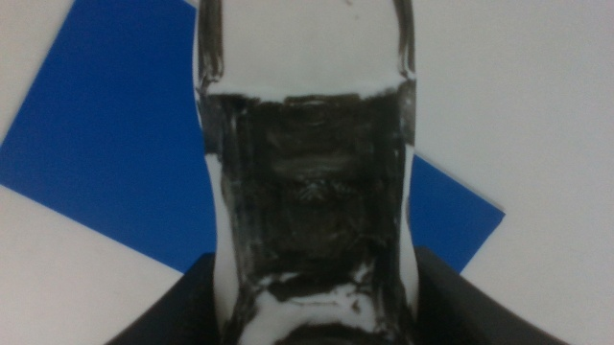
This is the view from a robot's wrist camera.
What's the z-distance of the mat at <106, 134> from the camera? 165 millimetres
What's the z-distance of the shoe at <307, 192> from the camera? 80 millimetres
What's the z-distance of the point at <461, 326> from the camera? 82 millimetres
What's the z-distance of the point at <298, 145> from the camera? 81 millimetres
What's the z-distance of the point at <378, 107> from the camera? 84 millimetres
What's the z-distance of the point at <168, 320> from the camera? 80 millimetres
